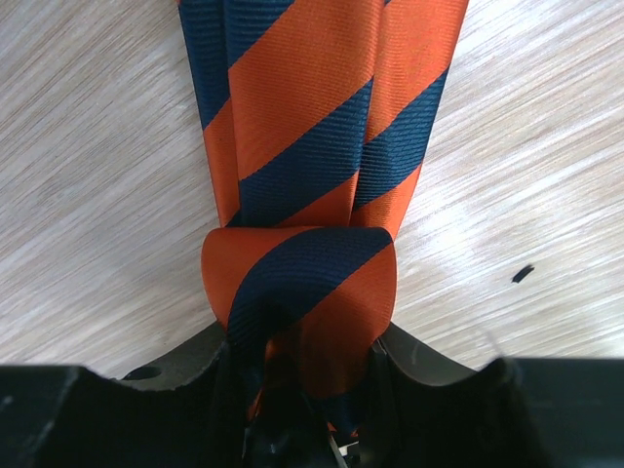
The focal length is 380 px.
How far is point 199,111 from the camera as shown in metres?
0.09

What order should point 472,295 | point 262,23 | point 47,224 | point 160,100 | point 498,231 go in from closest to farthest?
1. point 262,23
2. point 160,100
3. point 47,224
4. point 498,231
5. point 472,295

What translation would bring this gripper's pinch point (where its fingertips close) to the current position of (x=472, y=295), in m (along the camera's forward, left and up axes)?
(0.025, -0.076, -0.009)

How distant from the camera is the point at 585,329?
211 millimetres

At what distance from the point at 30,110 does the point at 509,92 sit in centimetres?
12.5

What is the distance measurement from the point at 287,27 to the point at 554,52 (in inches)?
2.85

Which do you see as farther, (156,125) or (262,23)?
(156,125)

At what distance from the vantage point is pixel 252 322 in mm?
88

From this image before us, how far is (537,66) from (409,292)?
9.8 cm

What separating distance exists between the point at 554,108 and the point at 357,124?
2.63 inches

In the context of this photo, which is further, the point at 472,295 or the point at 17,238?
the point at 472,295

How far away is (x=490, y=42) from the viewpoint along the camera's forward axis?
9.4 centimetres

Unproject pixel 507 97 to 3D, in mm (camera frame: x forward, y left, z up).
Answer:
(105, -54, 39)

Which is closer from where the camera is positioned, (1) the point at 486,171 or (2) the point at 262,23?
(2) the point at 262,23

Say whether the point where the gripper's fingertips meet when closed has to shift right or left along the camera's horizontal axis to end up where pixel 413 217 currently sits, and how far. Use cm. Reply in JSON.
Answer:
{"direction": "right", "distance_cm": 3.9}

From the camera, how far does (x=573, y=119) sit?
11.3 cm

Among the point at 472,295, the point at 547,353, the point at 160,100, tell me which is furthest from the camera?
the point at 472,295

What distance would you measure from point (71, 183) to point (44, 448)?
101mm

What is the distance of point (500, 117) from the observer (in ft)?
0.36

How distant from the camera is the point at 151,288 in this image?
14.7 centimetres

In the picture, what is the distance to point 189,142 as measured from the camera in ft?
0.35

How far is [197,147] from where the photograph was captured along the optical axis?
107 mm

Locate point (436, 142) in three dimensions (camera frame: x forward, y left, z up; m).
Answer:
(0.114, -0.037, 0.028)

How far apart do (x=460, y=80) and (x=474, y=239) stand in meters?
0.07

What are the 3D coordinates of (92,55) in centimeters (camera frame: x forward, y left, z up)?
(8.7, 5.1, 4.2)

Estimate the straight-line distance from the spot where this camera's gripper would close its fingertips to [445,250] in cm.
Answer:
5.6

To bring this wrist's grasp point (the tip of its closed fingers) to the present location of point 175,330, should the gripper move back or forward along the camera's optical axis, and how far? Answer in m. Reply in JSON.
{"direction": "forward", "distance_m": 0.020}
